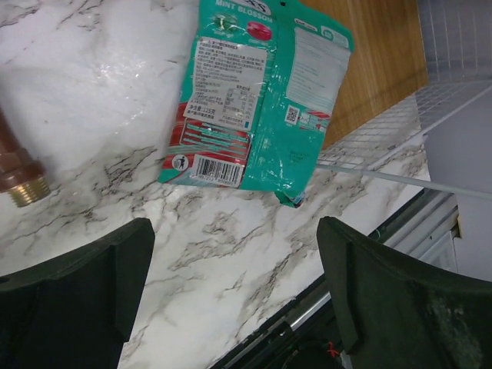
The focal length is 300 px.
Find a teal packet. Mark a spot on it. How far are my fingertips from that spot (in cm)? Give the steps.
Where the fingertips would meet: pixel (235, 226), depth ~ 14.9 cm
Teal packet: pixel (267, 69), depth ~ 21.3 cm
Ahead = object depth - fingertip depth = 21.3 - 14.9 = 6.4 cm
Right of the fingertips ~ 2.0 cm
Down from the fingertips ~ -10.2 cm
Total distance = sqrt(ahead**2 + right**2 + down**2) = sqrt(6.4**2 + 2.0**2 + (-10.2)**2) = 12.2 cm
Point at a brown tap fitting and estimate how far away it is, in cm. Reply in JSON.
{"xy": [21, 172], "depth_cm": 17.1}
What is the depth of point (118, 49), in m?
0.20
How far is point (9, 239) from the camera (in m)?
0.19
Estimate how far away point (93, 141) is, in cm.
20.7
